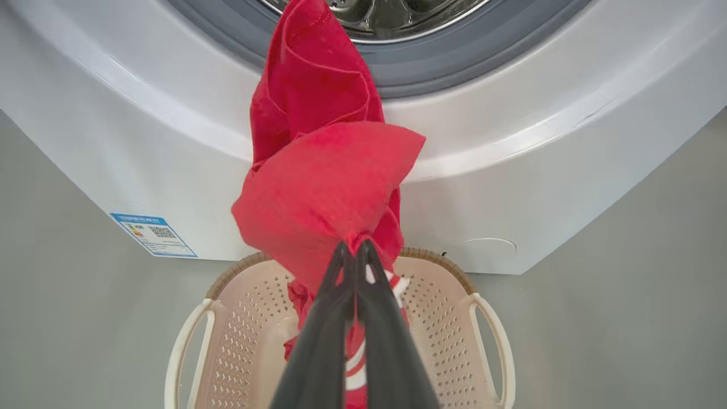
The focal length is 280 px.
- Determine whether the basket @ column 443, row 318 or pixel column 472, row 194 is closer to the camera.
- Pixel column 472, row 194.
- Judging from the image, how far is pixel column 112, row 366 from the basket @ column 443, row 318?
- 416 mm.
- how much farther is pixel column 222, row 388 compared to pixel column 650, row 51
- 94 mm.
